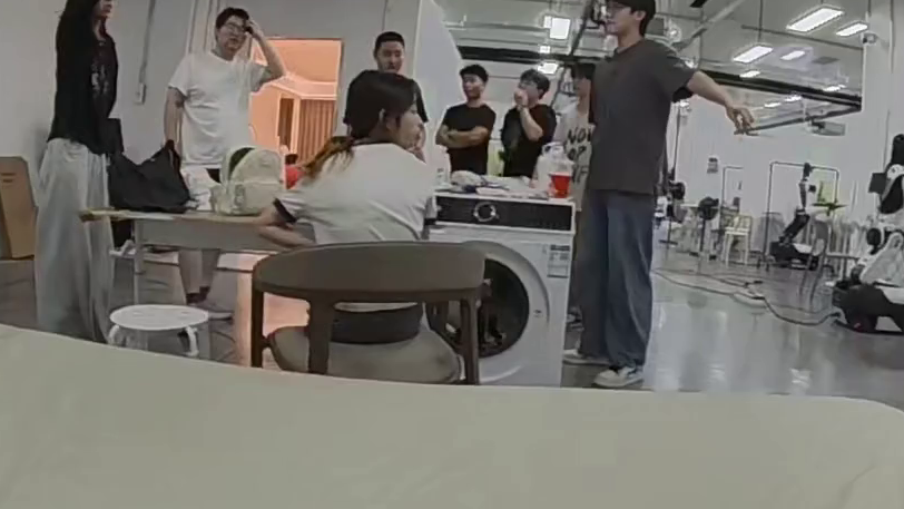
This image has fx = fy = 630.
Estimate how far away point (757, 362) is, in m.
3.497
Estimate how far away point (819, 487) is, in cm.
69.4
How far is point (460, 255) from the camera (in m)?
1.453
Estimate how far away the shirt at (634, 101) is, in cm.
294.8
